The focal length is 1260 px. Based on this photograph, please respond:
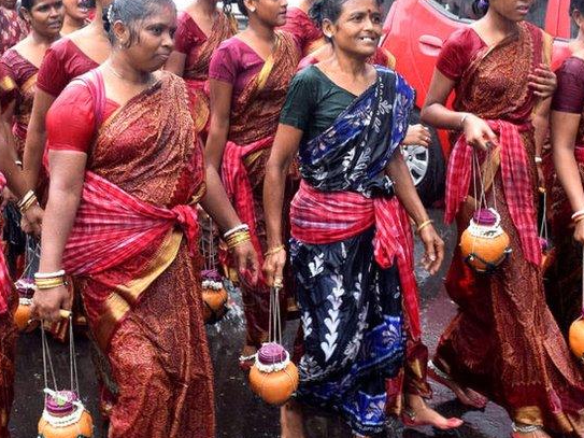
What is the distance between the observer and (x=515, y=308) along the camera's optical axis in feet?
15.4

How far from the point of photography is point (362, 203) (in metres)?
4.42

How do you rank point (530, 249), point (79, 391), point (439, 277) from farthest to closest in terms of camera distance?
point (439, 277) > point (79, 391) > point (530, 249)

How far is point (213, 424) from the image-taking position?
13.3 ft

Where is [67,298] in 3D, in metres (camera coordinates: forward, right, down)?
(3.90, -0.70, 0.25)

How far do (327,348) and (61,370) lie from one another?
73.2 inches

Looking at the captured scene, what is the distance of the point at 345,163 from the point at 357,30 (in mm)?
455

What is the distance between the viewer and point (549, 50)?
15.8 feet

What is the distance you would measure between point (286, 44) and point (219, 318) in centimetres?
120

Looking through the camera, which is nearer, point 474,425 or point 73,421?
point 73,421

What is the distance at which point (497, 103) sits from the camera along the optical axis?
4.77 m

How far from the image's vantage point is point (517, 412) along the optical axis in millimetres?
4730

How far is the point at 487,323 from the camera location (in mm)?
4906

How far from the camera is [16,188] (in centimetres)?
471

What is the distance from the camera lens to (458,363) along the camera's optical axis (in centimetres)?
508

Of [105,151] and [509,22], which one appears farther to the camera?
[509,22]

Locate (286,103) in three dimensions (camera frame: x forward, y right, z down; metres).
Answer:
(4.39, -0.02, -0.40)

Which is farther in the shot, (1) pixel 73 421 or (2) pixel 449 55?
(2) pixel 449 55

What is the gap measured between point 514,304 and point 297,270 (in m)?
0.83

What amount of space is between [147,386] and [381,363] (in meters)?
0.98

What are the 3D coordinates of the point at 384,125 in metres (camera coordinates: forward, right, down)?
(4.40, 0.32, -0.33)

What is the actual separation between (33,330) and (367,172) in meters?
2.57

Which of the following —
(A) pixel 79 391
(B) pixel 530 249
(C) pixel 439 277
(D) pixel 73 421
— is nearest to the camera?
(D) pixel 73 421
